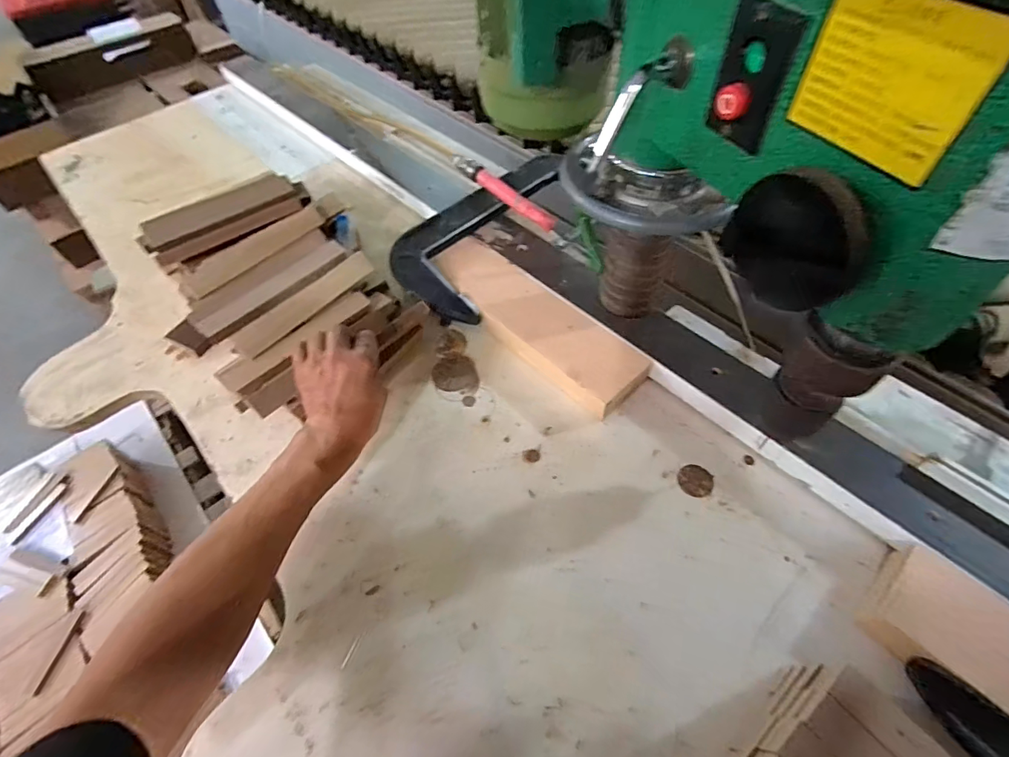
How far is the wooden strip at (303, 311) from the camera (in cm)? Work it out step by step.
Opposite edges: (236, 351), (367, 260)
Real size ≈ 18.6 cm
Apparent size = √((367 - 236)² + (351 - 260)²) = 160 px
Focal length ≈ 470 px
Depth = focal length · real size / apparent size = 470 · 18.6 / 160 = 54.6 cm
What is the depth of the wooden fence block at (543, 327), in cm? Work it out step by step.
Opposite edges: (437, 256), (631, 394)
Real size ≈ 29.5 cm
Apparent size = √((631 - 437)² + (394 - 256)²) = 238 px
Depth = focal length · real size / apparent size = 470 · 29.5 / 238 = 58.3 cm
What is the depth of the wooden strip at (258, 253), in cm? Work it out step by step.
Opposite edges: (182, 291), (317, 209)
Real size ≈ 19.3 cm
Apparent size = √((317 - 182)² + (291 - 209)²) = 158 px
Depth = focal length · real size / apparent size = 470 · 19.3 / 158 = 57.4 cm
